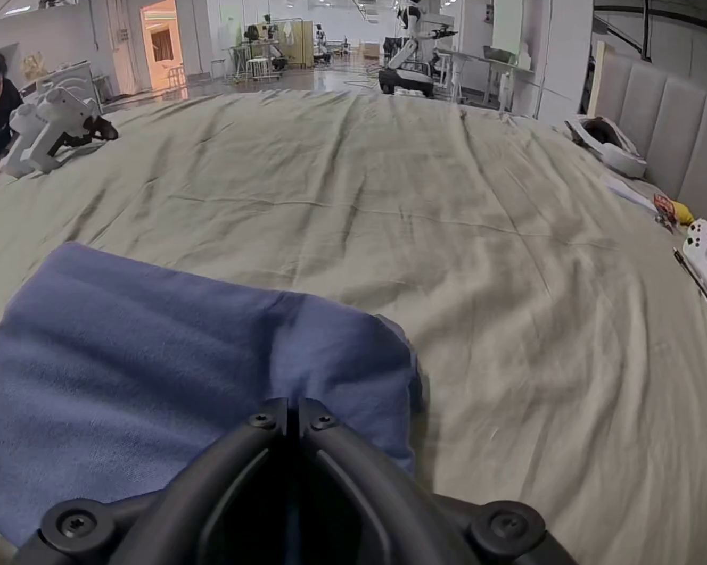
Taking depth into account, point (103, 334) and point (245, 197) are 19.8 cm apart.
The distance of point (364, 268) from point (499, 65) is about 399.8 cm.
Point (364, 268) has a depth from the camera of 21.4 cm.
